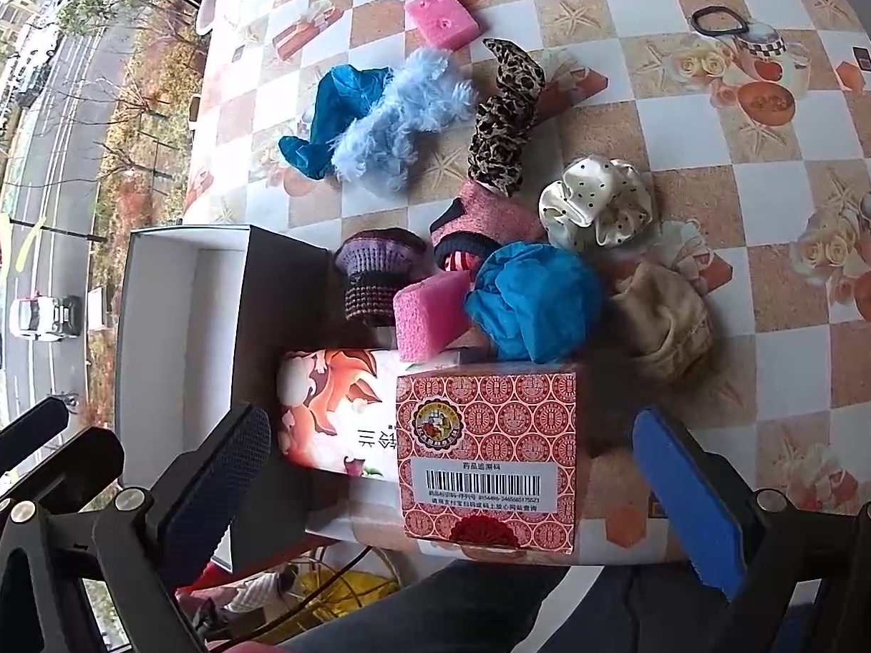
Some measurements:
A gripper closing on the blue cloth at x=534, y=298 needs an opening of about 7.2 cm.
When the beige scrunchie at x=602, y=202 and the red patterned carton at x=487, y=438 are compared by distance to the camera, the closer is the red patterned carton.
